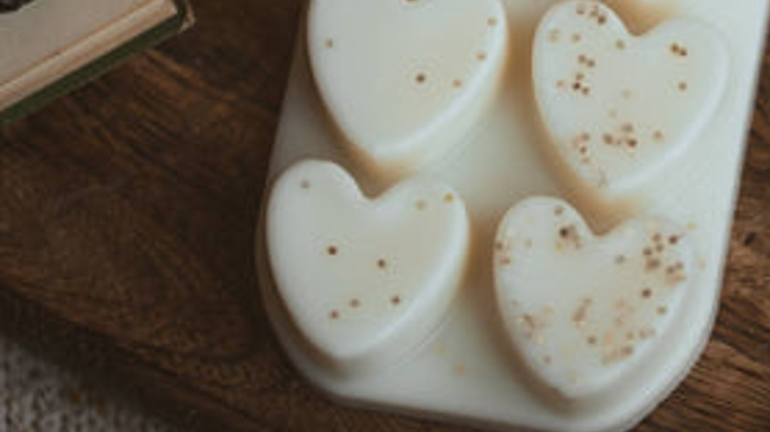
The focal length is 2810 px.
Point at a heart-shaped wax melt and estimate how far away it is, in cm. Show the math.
Location: (624, 98)
Edge pixels: (602, 4), (646, 200)
Apparent span = √((646 - 602)² + (200 - 4)²) = 201 px
Actual span ≈ 3.0 cm
Depth = focal length × actual span / apparent span = 2810 × 3.0 / 201 = 41.9 cm
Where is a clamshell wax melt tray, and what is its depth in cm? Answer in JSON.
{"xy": [516, 109], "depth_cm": 43.6}
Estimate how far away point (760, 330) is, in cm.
42.9
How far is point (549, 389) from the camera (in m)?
0.411
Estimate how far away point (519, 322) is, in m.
0.413
